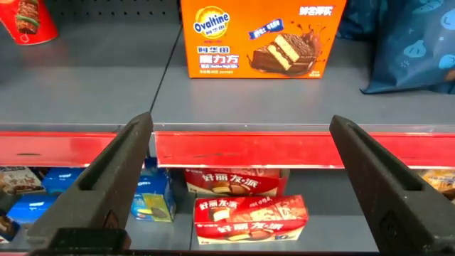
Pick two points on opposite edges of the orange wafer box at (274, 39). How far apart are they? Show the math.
Real span ~ 17.6 cm
Opposite edges: (183, 39), (334, 39)
Span in the image = 334 - 183 = 151 px
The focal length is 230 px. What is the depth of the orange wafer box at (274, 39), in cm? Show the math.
Distance from the camera = focal length * real span / span in the image = 230 * 17.6 / 151 = 26.8 cm
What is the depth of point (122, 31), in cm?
42.4
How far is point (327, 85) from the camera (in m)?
0.29
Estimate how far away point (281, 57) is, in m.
0.28
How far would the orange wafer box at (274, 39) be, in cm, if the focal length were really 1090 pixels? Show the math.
Distance from the camera = focal length * real span / span in the image = 1090 * 17.6 / 151 = 127.0 cm
